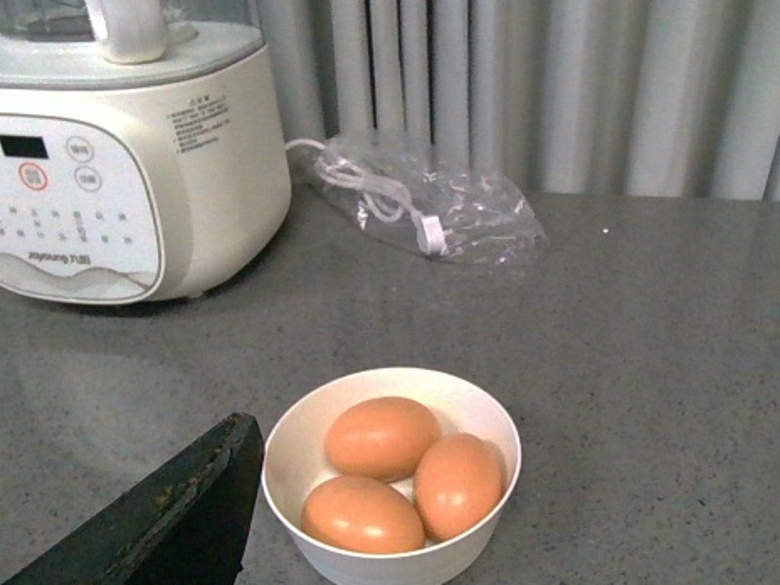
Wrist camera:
1. Estimate the egg seen at (459, 471)'s real width, not how big it looks in the image. Use metres.
0.044 meters
2. Camera-to-egg seen at (459, 471) range (metres)?
0.306 meters
